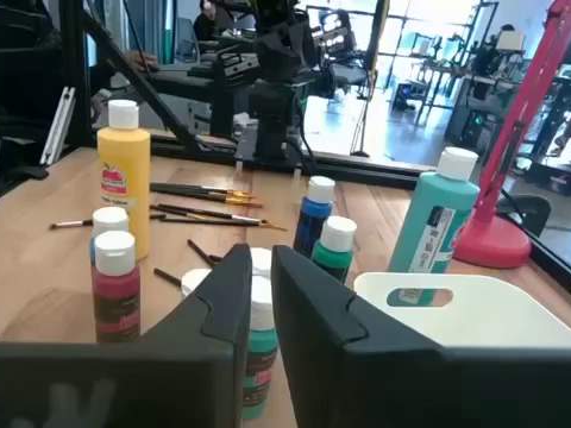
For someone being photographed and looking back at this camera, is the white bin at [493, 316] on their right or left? Left.
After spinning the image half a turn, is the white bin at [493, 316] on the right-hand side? No.
